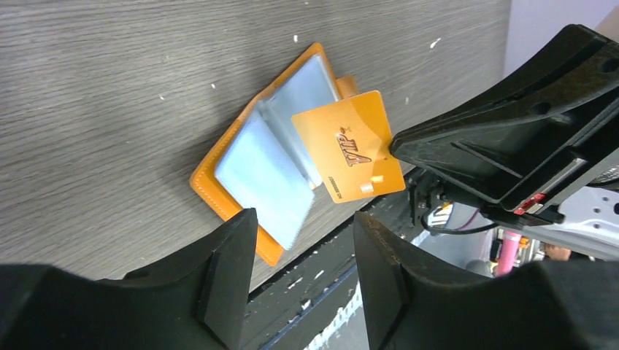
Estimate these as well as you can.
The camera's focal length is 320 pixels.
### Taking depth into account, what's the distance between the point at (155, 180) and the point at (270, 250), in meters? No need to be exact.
0.10

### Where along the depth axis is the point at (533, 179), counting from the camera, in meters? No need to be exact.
0.19

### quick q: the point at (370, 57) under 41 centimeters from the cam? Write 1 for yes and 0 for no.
1

